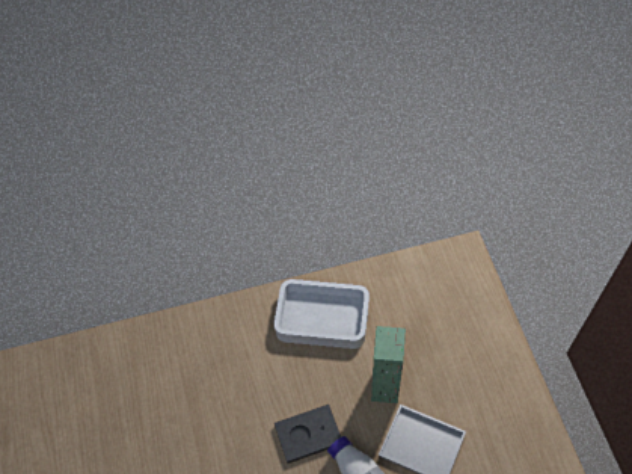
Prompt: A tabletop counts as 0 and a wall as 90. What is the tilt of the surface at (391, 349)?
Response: 0°

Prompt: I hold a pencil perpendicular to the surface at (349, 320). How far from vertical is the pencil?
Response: 0°

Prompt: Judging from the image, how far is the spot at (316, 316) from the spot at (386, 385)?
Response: 16.9 cm

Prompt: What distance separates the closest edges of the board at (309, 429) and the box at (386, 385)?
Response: 5.5 cm

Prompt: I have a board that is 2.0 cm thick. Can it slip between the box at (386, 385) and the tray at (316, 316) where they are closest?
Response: Yes

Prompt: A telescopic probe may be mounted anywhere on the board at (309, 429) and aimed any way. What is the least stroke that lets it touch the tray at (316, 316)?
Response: 8.7 cm

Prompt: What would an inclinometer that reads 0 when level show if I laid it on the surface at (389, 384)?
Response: 90°

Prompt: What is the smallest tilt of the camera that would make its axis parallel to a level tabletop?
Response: 57°

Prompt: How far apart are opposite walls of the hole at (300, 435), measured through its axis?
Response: 2.7 cm

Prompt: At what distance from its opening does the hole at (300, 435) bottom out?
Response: 0.5 cm

